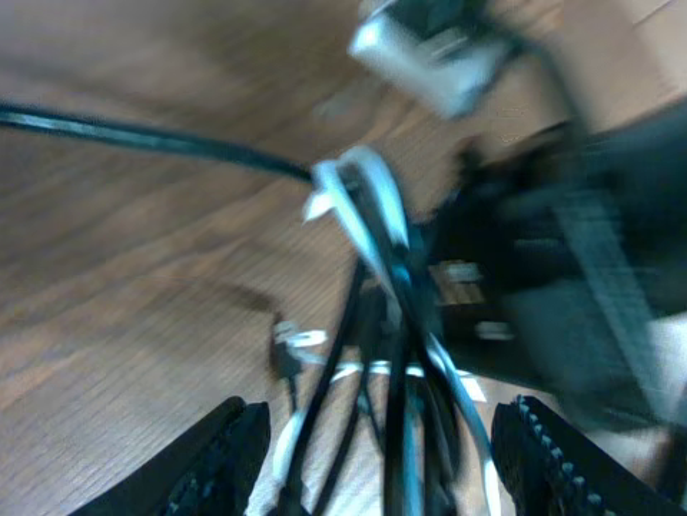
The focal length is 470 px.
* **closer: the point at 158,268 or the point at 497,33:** the point at 497,33
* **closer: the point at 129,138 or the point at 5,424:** the point at 5,424
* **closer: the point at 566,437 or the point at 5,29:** the point at 566,437
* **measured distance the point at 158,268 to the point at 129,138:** 77 mm
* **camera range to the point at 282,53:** 337 mm
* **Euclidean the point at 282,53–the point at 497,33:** 252 mm
